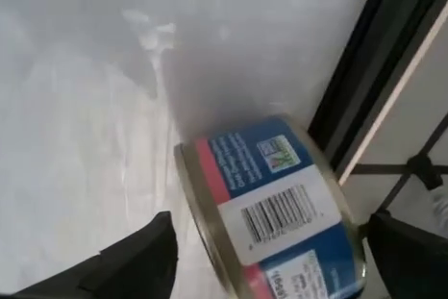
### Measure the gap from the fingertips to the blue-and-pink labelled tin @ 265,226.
1.5 cm

